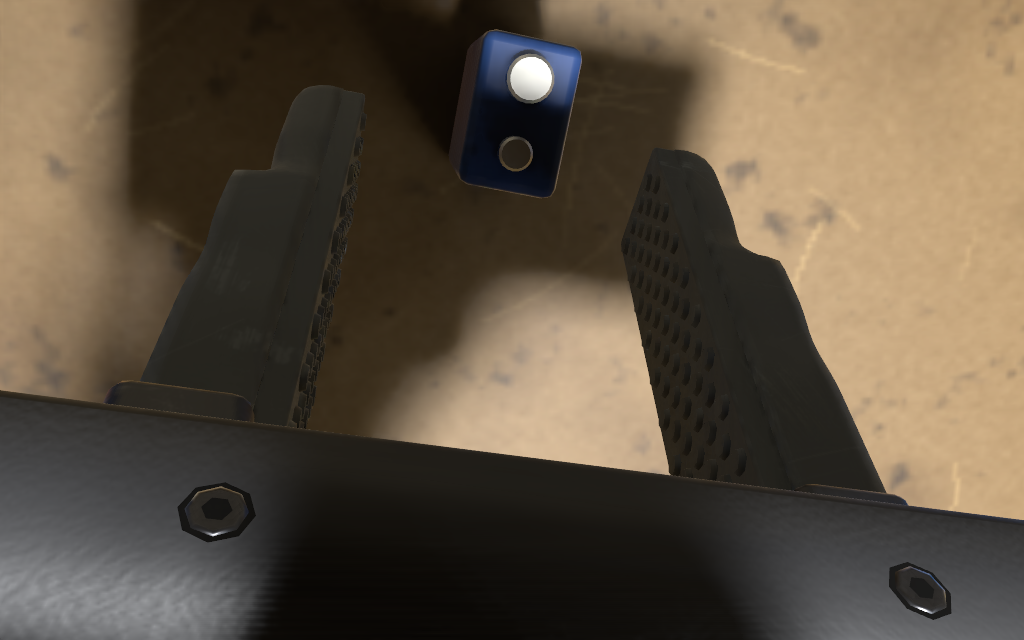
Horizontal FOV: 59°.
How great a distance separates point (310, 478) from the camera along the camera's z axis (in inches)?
2.47

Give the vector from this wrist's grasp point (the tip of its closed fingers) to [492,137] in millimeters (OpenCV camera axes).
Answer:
(-1, -7, 4)

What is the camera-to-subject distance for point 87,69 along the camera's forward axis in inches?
7.36

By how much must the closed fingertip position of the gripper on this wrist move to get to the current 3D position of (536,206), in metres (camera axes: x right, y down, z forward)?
(0.007, -0.001, 0.054)

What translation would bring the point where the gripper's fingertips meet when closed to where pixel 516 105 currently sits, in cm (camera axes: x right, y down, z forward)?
(0.3, -1.2, 0.4)

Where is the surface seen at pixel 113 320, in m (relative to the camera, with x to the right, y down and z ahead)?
(-0.088, 0.000, 0.200)

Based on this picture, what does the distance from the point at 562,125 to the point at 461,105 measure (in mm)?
32

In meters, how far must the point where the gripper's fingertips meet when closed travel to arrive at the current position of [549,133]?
0.012

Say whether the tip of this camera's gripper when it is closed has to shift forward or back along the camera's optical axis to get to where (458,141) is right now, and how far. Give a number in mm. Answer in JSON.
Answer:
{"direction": "forward", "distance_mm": 20}

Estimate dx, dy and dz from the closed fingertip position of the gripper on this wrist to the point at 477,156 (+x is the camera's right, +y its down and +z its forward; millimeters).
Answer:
(-4, -4, 5)

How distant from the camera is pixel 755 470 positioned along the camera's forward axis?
3.65 inches

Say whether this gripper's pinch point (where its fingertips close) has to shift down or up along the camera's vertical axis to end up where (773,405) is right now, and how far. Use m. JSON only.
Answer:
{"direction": "down", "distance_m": 0.034}

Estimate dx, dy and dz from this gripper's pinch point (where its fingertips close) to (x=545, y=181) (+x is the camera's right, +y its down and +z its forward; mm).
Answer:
(8, 0, 7)

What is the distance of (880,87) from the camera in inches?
8.12

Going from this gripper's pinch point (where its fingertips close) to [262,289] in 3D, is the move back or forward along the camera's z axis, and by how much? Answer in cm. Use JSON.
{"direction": "back", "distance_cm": 5.4}

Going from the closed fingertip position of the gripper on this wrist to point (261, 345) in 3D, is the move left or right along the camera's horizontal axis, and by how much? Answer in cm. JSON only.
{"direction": "left", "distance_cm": 2.3}

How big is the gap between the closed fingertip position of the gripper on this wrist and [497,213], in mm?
53

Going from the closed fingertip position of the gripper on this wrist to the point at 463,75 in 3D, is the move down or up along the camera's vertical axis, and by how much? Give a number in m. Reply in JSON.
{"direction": "up", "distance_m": 0.027}

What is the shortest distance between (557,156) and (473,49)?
0.031 m

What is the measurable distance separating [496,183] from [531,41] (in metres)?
0.025
